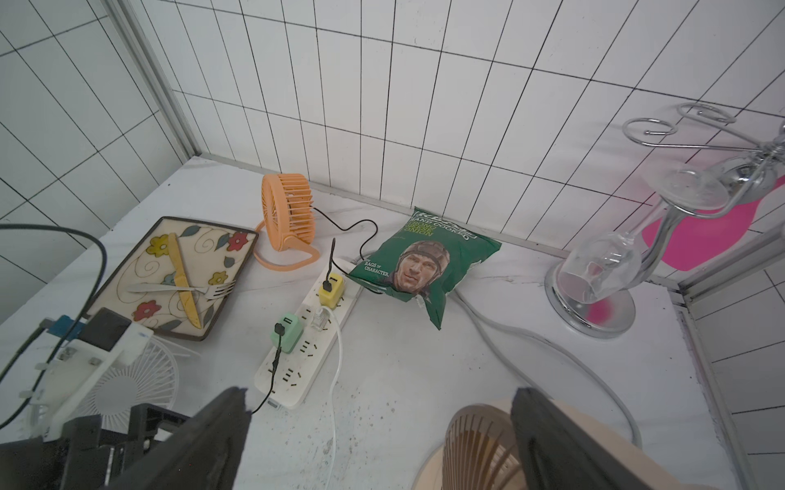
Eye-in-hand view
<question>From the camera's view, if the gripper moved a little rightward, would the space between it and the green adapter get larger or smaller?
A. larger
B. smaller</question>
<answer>A.</answer>
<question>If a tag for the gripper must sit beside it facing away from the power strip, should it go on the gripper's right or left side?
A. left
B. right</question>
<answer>B.</answer>
